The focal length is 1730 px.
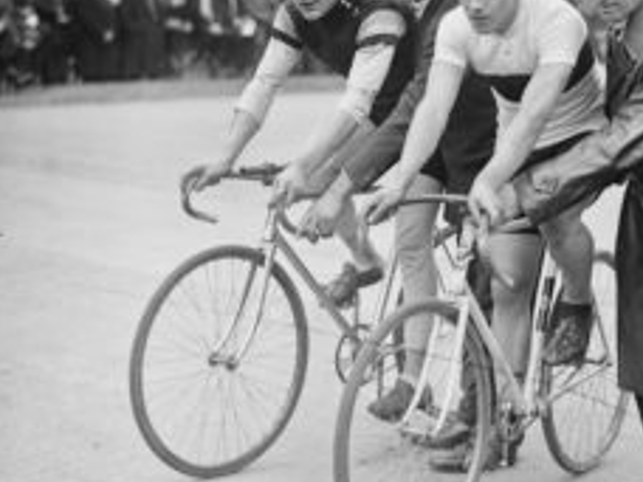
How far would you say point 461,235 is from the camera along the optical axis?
5.55 meters

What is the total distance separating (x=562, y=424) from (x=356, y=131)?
4.09 feet

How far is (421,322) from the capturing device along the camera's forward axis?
4.76 meters

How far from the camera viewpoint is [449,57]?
202 inches

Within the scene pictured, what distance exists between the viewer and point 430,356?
15.4 ft

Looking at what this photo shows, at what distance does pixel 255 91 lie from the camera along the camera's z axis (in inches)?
214

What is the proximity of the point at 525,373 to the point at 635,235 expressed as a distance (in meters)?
0.74

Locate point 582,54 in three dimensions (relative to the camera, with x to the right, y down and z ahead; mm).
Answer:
(801, -572, 5291)

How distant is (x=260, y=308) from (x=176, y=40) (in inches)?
427

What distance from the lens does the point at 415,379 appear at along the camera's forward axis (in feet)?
15.8

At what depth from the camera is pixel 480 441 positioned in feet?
15.7

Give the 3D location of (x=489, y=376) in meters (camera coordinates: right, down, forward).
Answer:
(0.48, 0.38, 4.89)

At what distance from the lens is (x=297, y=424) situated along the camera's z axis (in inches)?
231

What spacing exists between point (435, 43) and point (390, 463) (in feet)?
4.40

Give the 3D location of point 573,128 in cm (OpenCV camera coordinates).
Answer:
(79, -35, 539)

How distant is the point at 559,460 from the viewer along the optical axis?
5.51 meters
